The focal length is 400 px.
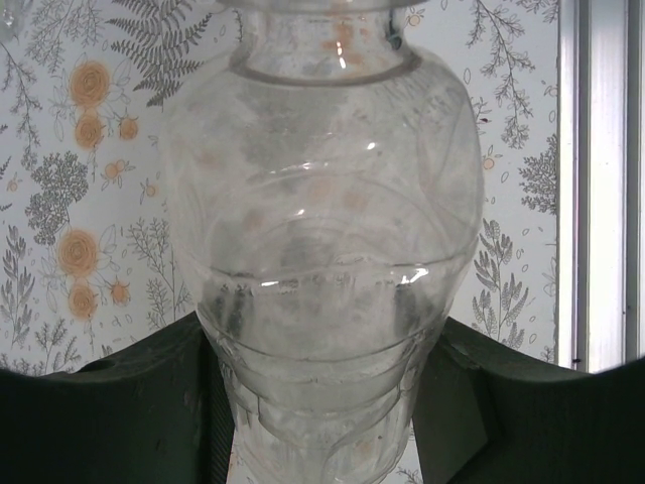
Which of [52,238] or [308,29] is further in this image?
[52,238]

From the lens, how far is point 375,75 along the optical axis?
28.7 cm

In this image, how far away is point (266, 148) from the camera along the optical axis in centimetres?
26.6

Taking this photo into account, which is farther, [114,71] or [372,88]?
[114,71]

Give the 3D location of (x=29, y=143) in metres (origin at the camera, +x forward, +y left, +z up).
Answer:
(0.352, 0.261, 0.089)

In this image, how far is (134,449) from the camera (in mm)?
65

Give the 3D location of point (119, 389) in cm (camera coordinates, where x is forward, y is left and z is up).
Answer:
(6.1, 3.1, -2.3)

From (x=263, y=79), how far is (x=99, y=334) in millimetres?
252

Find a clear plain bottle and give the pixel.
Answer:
(323,232)

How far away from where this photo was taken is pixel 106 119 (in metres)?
0.34

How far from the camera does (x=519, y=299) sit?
0.884ft

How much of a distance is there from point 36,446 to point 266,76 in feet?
0.96

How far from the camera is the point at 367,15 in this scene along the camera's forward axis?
0.29m

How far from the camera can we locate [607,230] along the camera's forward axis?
260 millimetres

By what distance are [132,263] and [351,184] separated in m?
0.20

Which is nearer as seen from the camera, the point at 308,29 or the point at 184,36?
the point at 308,29

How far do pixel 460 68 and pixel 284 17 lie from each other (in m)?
0.14

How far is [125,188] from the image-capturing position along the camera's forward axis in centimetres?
33.2
